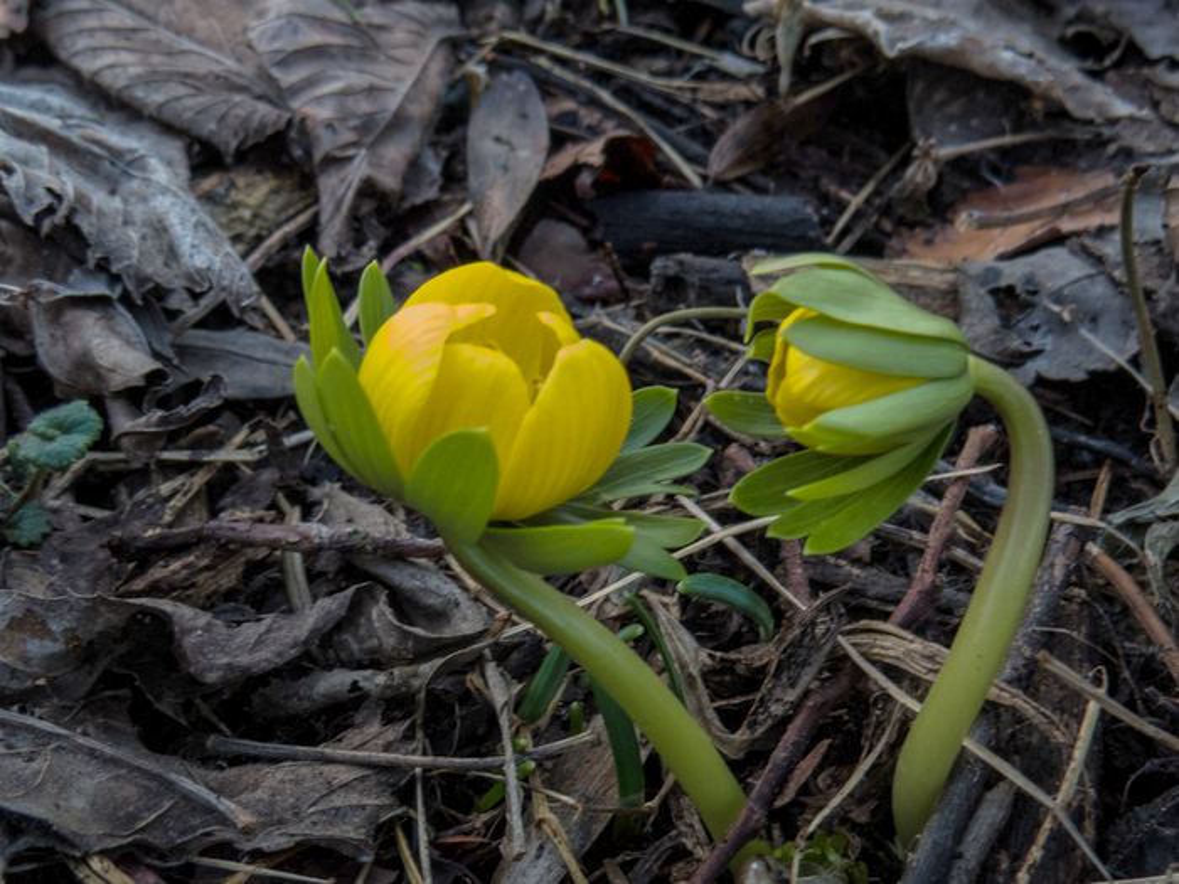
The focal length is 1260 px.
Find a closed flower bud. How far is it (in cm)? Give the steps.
Position in the image: (464, 388)
Opposite edges: (302, 361), (629, 425)
Span in the image = √((629 − 302)² + (425 − 361)²) = 333 px
True span ≈ 2.8 cm
Depth = focal length × true span / span in the image = 1260 × 2.8 / 333 = 10.6 cm
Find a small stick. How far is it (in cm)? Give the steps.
Position in the image: (822, 704)
Opposite edges: (704, 883), (991, 438)
Span in the image = √((991 − 704)² + (883 − 438)²) = 530 px
True span ≈ 5.1 cm
Depth = focal length × true span / span in the image = 1260 × 5.1 / 530 = 12.1 cm
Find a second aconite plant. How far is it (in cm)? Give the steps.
Position in the image: (512, 462)
Opposite edges: (310, 255), (760, 846)
Span in the image = √((760 − 310)² + (846 − 255)²) = 743 px
True span ≈ 6.4 cm
Depth = focal length × true span / span in the image = 1260 × 6.4 / 743 = 10.9 cm
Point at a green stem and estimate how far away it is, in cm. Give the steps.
Position in the image: (984, 607)
Opposite edges: (906, 842), (1034, 401)
Span in the image = √((1034 − 906)² + (842 − 401)²) = 459 px
True span ≈ 4.1 cm
Depth = focal length × true span / span in the image = 1260 × 4.1 / 459 = 11.3 cm
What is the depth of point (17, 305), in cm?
16.7
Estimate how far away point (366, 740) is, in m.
0.136
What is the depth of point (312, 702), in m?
0.140
